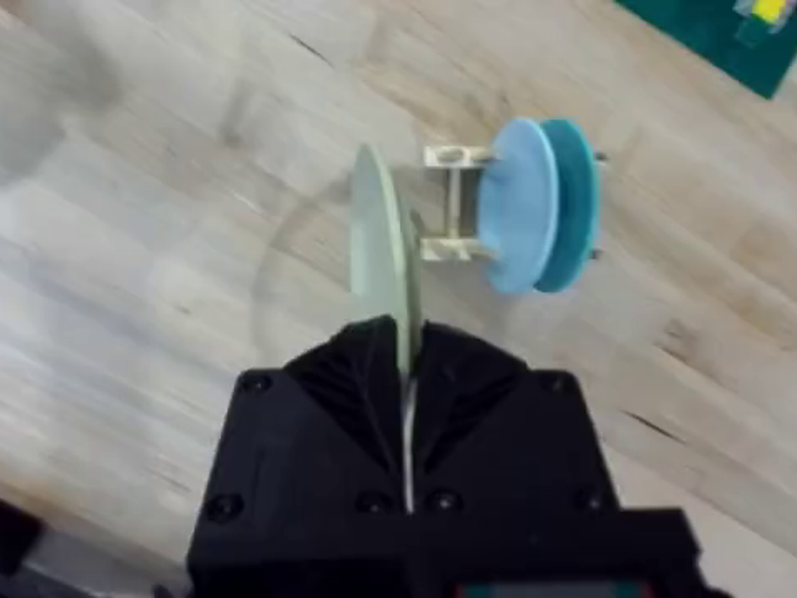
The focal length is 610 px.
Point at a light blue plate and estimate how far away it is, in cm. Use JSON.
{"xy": [520, 183], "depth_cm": 38.4}
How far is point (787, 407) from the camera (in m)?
0.519
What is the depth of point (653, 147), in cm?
46.6
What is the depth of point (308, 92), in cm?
43.3
